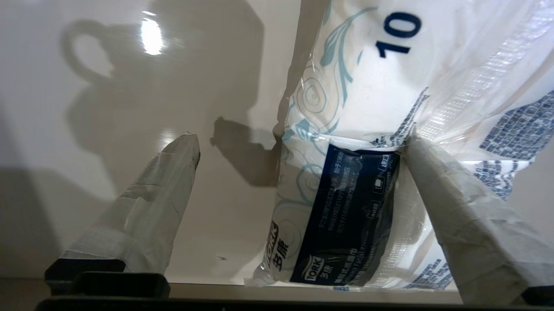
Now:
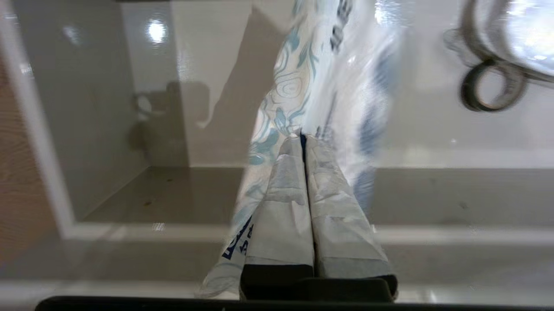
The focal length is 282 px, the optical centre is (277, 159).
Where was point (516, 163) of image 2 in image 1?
out of view
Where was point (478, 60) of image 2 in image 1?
out of view
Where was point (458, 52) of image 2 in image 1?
out of view
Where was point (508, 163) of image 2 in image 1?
out of view
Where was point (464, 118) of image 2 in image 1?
out of view
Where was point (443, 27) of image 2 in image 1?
out of view
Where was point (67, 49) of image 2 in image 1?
out of view
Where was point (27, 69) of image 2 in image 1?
out of view
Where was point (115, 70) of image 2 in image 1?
out of view
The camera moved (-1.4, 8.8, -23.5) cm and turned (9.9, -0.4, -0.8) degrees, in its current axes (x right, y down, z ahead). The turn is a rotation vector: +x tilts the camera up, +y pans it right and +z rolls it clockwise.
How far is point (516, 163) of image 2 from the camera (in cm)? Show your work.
In image 1: out of view, so can't triangulate
Depth by eye ≈ 37.4 cm
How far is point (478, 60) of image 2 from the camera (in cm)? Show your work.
In image 1: out of view, so can't triangulate
Depth by eye ≈ 33.2 cm
